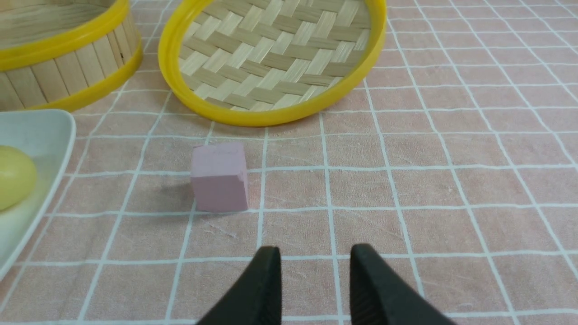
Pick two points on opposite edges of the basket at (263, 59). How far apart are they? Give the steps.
Physical size ≈ 21.1 cm
Edges: (159, 63), (374, 63)
Apparent size = 374 - 159 = 215 px
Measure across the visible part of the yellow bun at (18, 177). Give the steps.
Physical size ≈ 3.7 cm
Edges: (18, 149), (18, 202)
Apparent size = 202 - 149 = 53 px
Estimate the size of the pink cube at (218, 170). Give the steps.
Physical size ≈ 4.7 cm
Edges: (216, 144), (222, 212)
Apparent size = √((222 - 216)² + (212 - 144)²) = 68 px
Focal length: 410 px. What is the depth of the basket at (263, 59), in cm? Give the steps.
Distance from the camera = focal length × physical size / apparent size = 410 × 21.1 / 215 = 40.2 cm
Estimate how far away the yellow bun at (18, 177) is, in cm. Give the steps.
Distance from the camera = focal length × physical size / apparent size = 410 × 3.7 / 53 = 28.6 cm
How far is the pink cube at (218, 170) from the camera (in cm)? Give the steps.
Distance from the camera = focal length × physical size / apparent size = 410 × 4.7 / 68 = 28.3 cm
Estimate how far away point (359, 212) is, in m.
0.285
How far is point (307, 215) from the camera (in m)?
0.284
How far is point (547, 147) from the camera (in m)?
0.335
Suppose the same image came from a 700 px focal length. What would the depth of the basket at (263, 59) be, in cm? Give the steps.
Distance from the camera = focal length × physical size / apparent size = 700 × 21.1 / 215 = 68.7 cm
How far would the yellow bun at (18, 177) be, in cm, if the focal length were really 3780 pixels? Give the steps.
Distance from the camera = focal length × physical size / apparent size = 3780 × 3.7 / 53 = 263.9 cm
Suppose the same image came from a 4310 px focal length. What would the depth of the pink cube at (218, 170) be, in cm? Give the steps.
Distance from the camera = focal length × physical size / apparent size = 4310 × 4.7 / 68 = 297.9 cm
